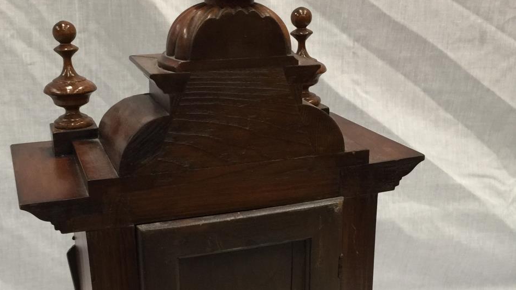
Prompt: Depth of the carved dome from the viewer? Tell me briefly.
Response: Approximately 29.3 inches.

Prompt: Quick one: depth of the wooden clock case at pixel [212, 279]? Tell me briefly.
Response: Depth: 31.1 inches.

